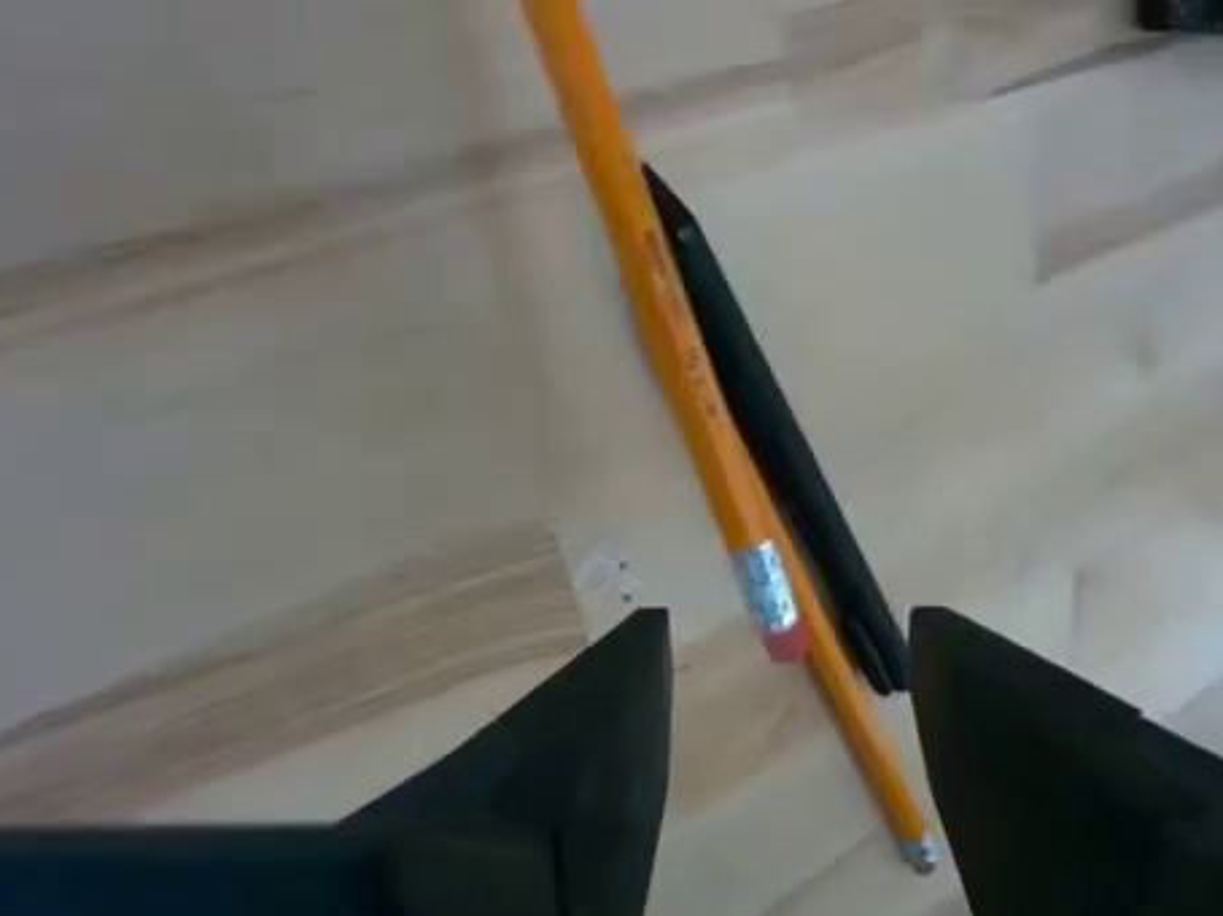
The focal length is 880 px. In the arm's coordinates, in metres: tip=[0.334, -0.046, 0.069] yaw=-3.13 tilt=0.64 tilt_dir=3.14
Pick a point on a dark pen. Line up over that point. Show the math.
Dark pen: pixel (761, 429)
Spot straight below the gripper: (562, 502)
Offset right in the image ≈ 0.040 m
Offset up in the image ≈ 0.008 m
Image right, in the arm's axes = (cos(yaw), sin(yaw)) = (cos(-3.13), sin(-3.13)) = (-1.000, -0.012)
Image up, in the arm's axes = (-sin(yaw), cos(yaw)) = (0.012, -1.000)
Move = offset right × image right + offset up × image up = 0.040 × (-1.000, -0.012) + 0.008 × (0.012, -1.000) = (-0.040, -0.008) m
Goal = tip + move = (0.334, -0.046) + (-0.040, -0.008) = (0.294, -0.054) m
Length of the move = √((-0.040)² + (-0.008)²) = 0.041 m
Lined up to begin with (within 0.02 m)? 0.041 ≥ 0.02, so no
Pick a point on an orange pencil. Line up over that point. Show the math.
Orange pencil: pixel (653, 297)
Spot straight below the gripper: (562, 502)
Offset right in the image ≈ 0.017 m
Offset up in the image ≈ 0.035 m
Image right, in the arm's axes = (cos(yaw), sin(yaw)) = (cos(-3.13), sin(-3.13)) = (-1.000, -0.012)
Image up, in the arm's axes = (-sin(yaw), cos(yaw)) = (0.012, -1.000)
Move = offset right × image right + offset up × image up = 0.017 × (-1.000, -0.012) + 0.035 × (0.012, -1.000) = (-0.017, -0.035) m
Goal = tip + move = (0.334, -0.046) + (-0.017, -0.035) = (0.317, -0.081) m
Length of the move = √((-0.017)² + (-0.035)²) = 0.039 m
Lined up to begin with (within 0.02 m)? 0.039 ≥ 0.02, so no
